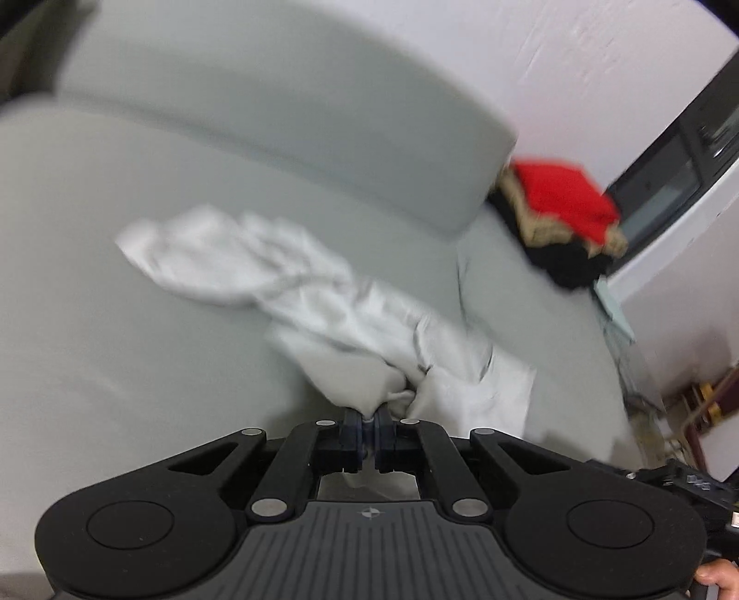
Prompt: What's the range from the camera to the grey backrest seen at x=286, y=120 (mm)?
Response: 448 millimeters

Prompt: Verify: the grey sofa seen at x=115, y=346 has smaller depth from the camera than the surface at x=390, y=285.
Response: yep

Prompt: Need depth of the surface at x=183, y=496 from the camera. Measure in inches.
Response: 2.3 inches

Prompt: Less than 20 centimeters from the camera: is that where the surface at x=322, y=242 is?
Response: nope

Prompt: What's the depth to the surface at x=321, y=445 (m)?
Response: 0.094 meters

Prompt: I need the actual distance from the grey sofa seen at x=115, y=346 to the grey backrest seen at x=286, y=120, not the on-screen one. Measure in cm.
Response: 42.2 centimeters

